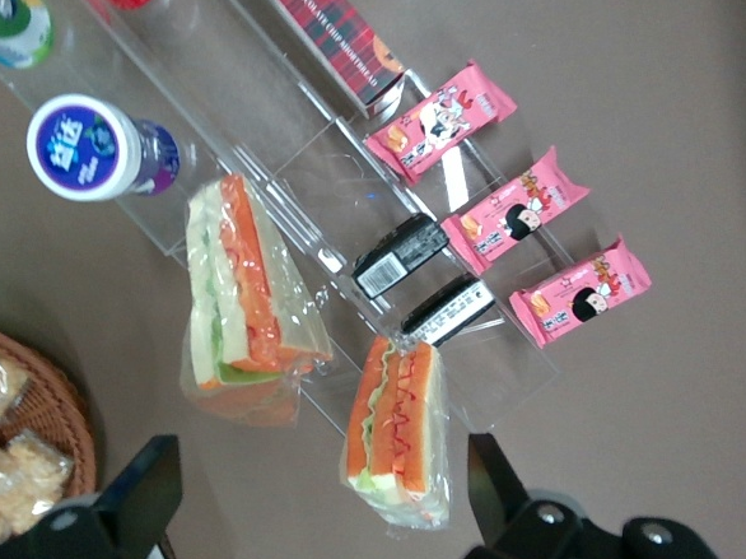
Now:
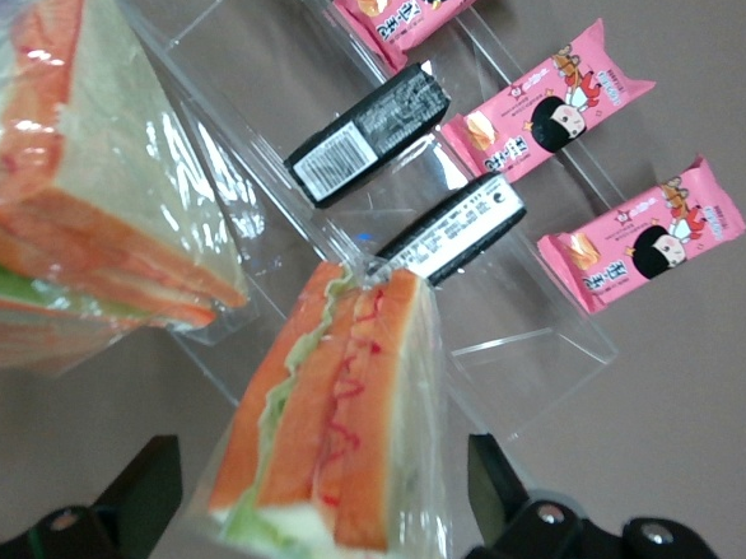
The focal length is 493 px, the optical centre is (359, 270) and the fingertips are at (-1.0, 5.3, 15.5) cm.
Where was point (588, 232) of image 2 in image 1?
[543, 292]
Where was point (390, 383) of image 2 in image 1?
[421, 417]
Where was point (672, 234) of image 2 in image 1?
[598, 293]
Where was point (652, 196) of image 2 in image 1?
[585, 268]
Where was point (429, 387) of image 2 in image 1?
[439, 412]
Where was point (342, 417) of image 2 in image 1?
[400, 435]
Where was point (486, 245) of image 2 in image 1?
[471, 321]
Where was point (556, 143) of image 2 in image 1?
[521, 234]
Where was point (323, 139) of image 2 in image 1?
[375, 261]
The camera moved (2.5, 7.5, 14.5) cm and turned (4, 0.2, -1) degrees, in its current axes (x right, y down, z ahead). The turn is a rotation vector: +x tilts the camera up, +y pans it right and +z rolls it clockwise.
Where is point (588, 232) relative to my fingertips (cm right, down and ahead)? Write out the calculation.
Match in image 1: (543, 292)
Lens distortion: small
Corrected for the turn = (543, 292) rotated by (-4, -0.2, 1) degrees = (541, 330)
Parallax in y = 330 - 232 = 98 px
Pixels from centre = 330 - 270 = 60 px
Depth = (focal length * move down - pixels from centre * move ahead) / parallax = (493 * 7.5 - 60 * 14.5) / 98 = (3697.5 - 870) / 98 = 2827.5 / 98 = 28.9 cm
Right of the camera ~ 13.6 cm
Down from the camera ~ -2.3 cm
Offset = (right, down, depth) - fingertips = (13.6, -2.3, 28.9) - (-1.0, 5.3, 15.5) = (14.6, -7.6, 13.4) cm
Between the fingers? no
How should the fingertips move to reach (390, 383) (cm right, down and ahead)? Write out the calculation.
Match in image 1: (421, 417)
Lens distortion: small
Corrected for the turn = (421, 417) rotated by (-4, -0.2, 1) degrees = (418, 456)
Parallax in y = 456 - 383 = 73 px
Pixels from centre = 456 - 270 = 186 px
Depth = (focal length * move down - pixels from centre * move ahead) / parallax = (493 * 7.5 - 186 * 14.5) / 73 = (3697.5 - 2697) / 73 = 1000.5 / 73 = 13.7 cm
Right of the camera = (x - centre x) * depth / focal length = (390 - 359) * 13.7 / 493 = 0.9 cm
Down from the camera = (y - centre y) * depth / focal length = (383 - 270) * 13.7 / 493 = 3.1 cm
Offset = (right, down, depth) - fingertips = (0.9, 3.1, 13.7) - (-1.0, 5.3, 15.5) = (1.9, -2.2, -1.8) cm
Between the fingers? no
